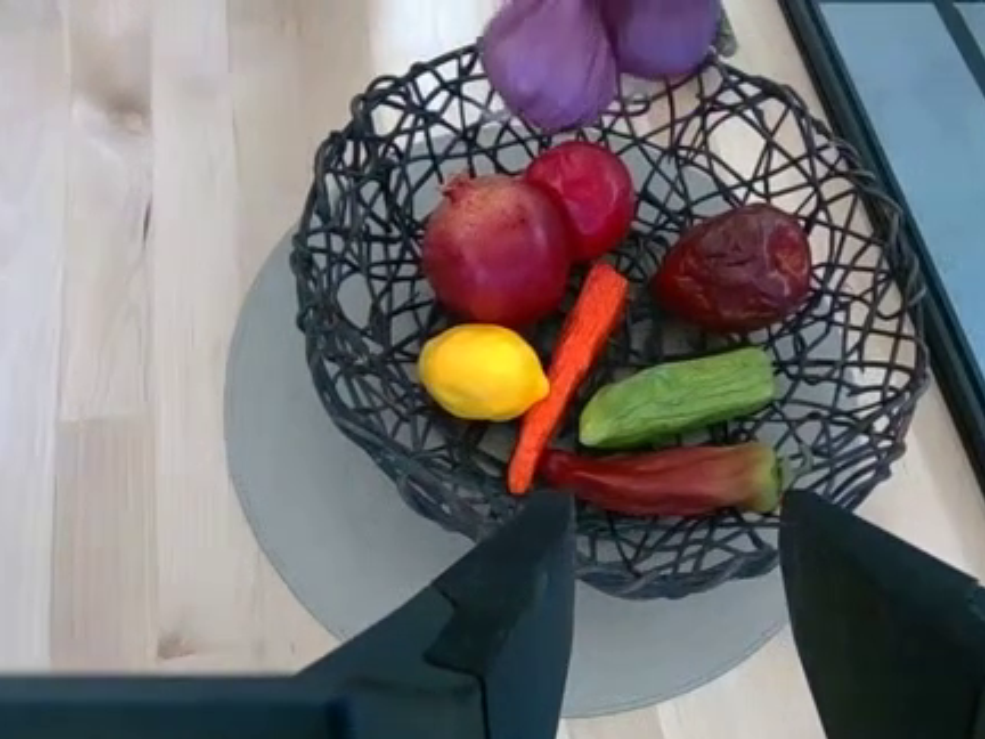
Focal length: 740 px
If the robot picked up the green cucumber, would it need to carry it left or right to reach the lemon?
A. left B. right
A
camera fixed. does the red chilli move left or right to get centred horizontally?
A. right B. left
B
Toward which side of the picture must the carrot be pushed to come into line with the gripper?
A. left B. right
B
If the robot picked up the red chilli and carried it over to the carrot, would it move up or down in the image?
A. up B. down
A
